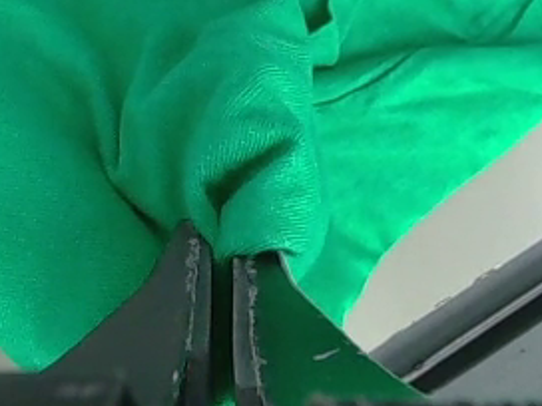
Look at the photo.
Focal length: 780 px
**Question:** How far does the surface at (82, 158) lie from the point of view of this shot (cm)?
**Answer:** It's about 19.8 centimeters away.

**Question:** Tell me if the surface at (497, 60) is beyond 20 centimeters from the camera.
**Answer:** Yes.

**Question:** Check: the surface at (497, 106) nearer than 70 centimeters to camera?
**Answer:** Yes.

